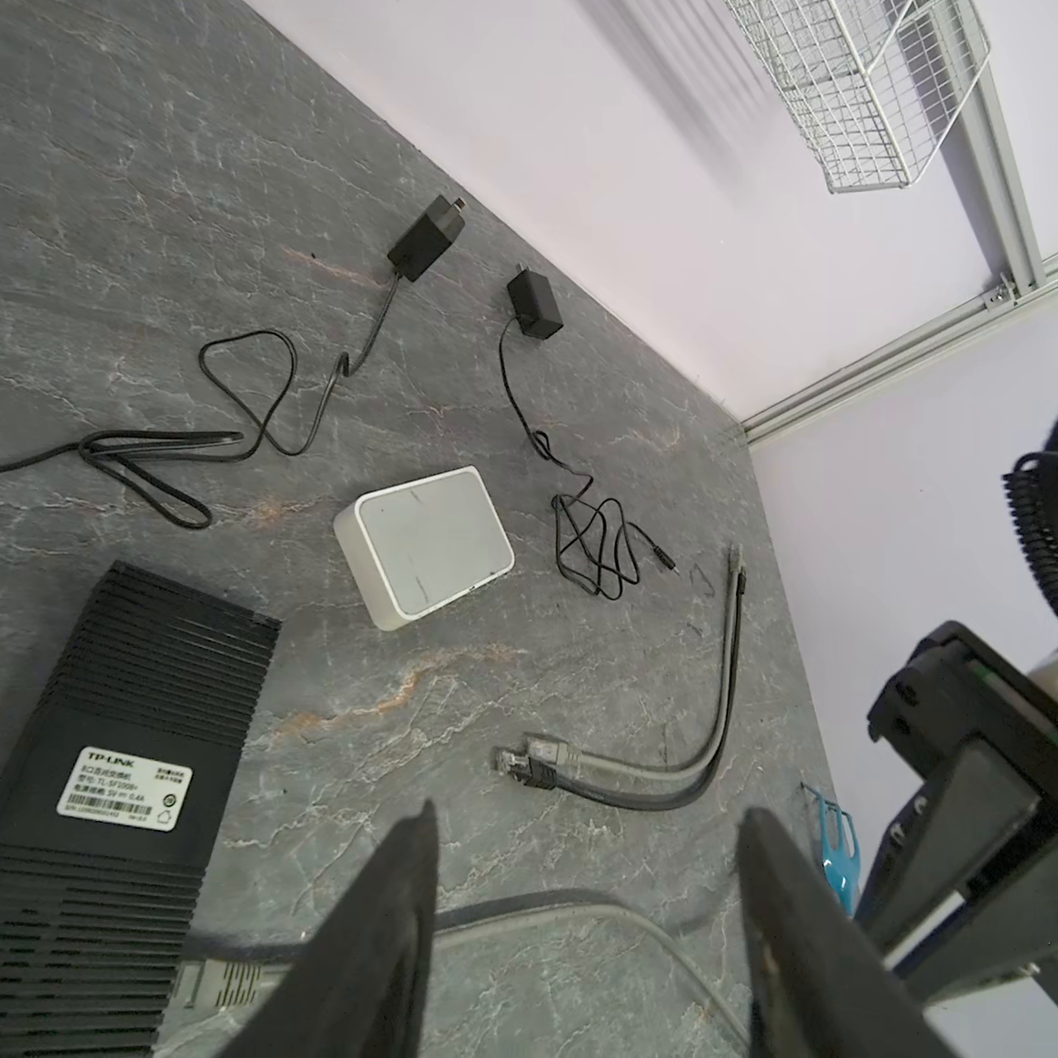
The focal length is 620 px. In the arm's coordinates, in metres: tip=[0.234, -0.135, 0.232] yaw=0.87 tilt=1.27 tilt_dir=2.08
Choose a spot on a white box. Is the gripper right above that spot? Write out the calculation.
White box: at (419, 534)
Going straight down, the gripper lands at: (106, 932)
Gap right in the image ≈ 0.087 m
Gap up in the image ≈ 0.183 m
Image right, in the arm's axes = (cos(yaw), sin(yaw)) = (cos(0.87), sin(0.87)) = (0.645, 0.764)
Image up, in the arm's axes = (-sin(yaw), cos(yaw)) = (-0.764, 0.645)
Move = gap right × image right + gap up × image up = 0.087 × (0.645, 0.764) + 0.183 × (-0.764, 0.645) = (-0.084, 0.185) m
Goal = tip + move = (0.234, -0.135) + (-0.084, 0.185) = (0.150, 0.050) m
Distance to move = √((-0.084)² + 0.185²) = 0.203 m
Lined up (within 0.02 m)? 0.203 ≥ 0.02, so no
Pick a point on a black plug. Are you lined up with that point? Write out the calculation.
Black plug: at (437, 228)
Going straight down, the gripper lands at: (106, 932)
Gap right in the image ≈ 0.044 m
Gap up in the image ≈ 0.389 m
Image right, in the arm's axes = (cos(yaw), sin(yaw)) = (cos(0.87), sin(0.87)) = (0.645, 0.764)
Image up, in the arm's axes = (-sin(yaw), cos(yaw)) = (-0.764, 0.645)
Move = gap right × image right + gap up × image up = 0.044 × (0.645, 0.764) + 0.389 × (-0.764, 0.645) = (-0.269, 0.285) m
Goal = tip + move = (0.234, -0.135) + (-0.269, 0.285) = (-0.035, 0.150) m
Distance to move = √((-0.269)² + 0.285²) = 0.392 m
Lined up (within 0.02 m)? 0.392 ≥ 0.02, so no
